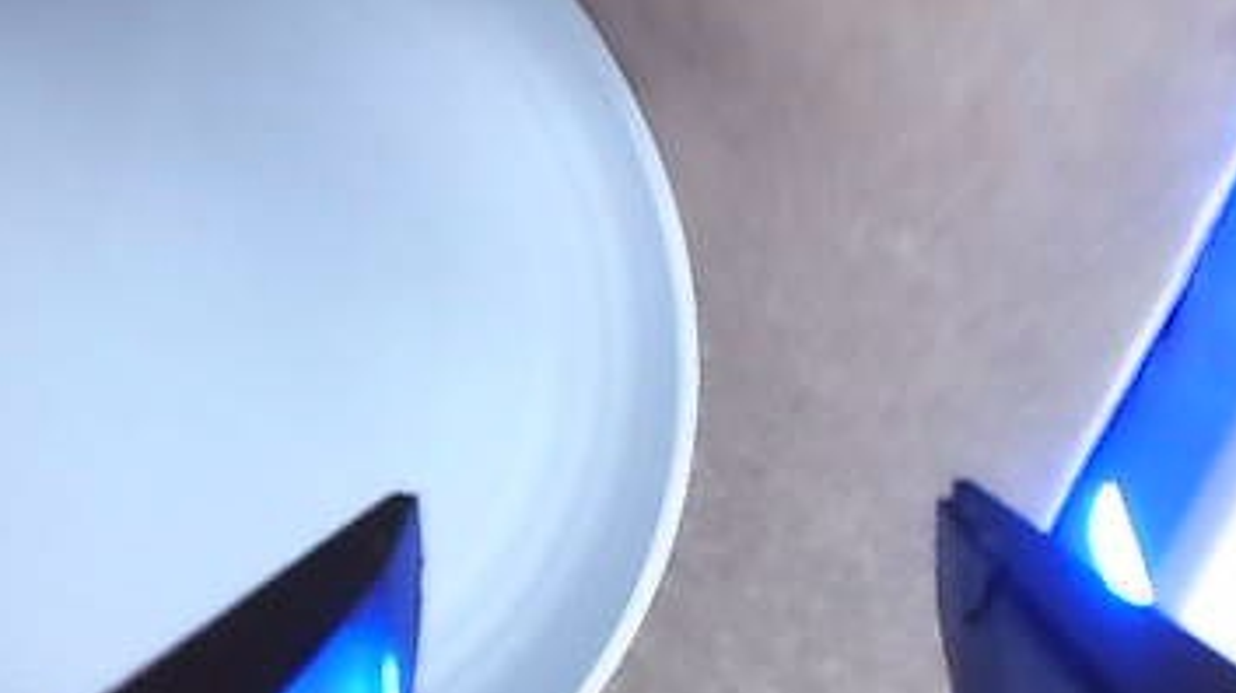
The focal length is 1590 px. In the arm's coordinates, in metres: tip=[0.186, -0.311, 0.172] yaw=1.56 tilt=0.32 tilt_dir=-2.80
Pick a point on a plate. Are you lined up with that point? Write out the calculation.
Plate: at (61, 250)
Spot straight below the gripper: (793, 331)
Gap right in the picture ≈ -0.131 m
Gap up in the picture ≈ 0.017 m
Picture right, in the arm's axes = (cos(yaw), sin(yaw)) = (cos(1.56), sin(1.56)) = (0.011, 1.000)
Picture up, in the arm's axes = (-sin(yaw), cos(yaw)) = (-1.000, 0.011)
Move = gap right · picture right + gap up · picture up = -0.131 · (0.011, 1.000) + 0.017 · (-1.000, 0.011) = (-0.018, -0.131) m
Target = tip + move = (0.186, -0.311) + (-0.018, -0.131) = (0.168, -0.442) m
Length of the move = √((-0.018)² + (-0.131)²) = 0.132 m
Lined up (within 0.02 m)? 0.132 ≥ 0.02, so no
